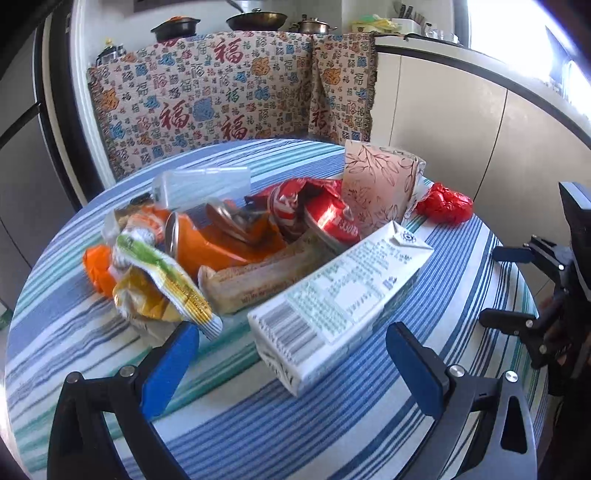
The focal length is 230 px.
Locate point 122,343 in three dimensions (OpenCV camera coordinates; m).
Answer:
(-0.124, 0.066, 0.123)

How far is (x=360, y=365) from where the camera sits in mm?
120

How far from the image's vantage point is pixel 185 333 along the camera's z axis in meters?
0.095

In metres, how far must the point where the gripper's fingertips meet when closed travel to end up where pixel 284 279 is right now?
0.023

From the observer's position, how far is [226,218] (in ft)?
0.472

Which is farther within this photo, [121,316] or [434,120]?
[434,120]

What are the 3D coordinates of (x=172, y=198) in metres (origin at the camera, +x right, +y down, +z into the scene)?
(-0.096, -0.044, 0.162)

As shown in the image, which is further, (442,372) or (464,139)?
(464,139)

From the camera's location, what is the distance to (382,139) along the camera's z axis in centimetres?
80.5

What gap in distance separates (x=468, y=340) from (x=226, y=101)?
0.987 metres

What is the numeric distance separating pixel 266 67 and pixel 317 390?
104.4 centimetres

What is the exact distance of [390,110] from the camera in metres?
0.694

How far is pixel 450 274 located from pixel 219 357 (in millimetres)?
199

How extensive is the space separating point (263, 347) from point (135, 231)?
0.477 feet

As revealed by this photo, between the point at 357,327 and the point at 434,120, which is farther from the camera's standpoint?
the point at 434,120

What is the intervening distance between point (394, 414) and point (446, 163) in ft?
2.689

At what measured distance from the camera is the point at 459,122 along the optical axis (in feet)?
1.596

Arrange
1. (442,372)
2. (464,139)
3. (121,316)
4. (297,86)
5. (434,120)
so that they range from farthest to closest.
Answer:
(297,86)
(434,120)
(464,139)
(121,316)
(442,372)

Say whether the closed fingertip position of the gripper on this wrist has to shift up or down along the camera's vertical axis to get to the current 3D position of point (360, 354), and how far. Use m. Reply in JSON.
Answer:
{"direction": "down", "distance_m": 0.027}

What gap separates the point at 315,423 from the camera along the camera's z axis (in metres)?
0.097

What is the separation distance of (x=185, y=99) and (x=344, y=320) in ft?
2.991

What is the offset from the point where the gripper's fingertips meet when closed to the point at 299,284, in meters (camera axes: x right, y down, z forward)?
(0.004, -0.020, -0.024)

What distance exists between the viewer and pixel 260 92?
0.776 m

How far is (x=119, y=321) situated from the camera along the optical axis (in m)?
0.135

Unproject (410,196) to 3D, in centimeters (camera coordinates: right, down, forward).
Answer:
(9.3, -4.5, 15.7)

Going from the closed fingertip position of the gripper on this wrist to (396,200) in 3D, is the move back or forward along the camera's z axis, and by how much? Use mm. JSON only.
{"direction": "forward", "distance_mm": 33}

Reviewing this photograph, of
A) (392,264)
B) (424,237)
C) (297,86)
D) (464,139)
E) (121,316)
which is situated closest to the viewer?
(392,264)
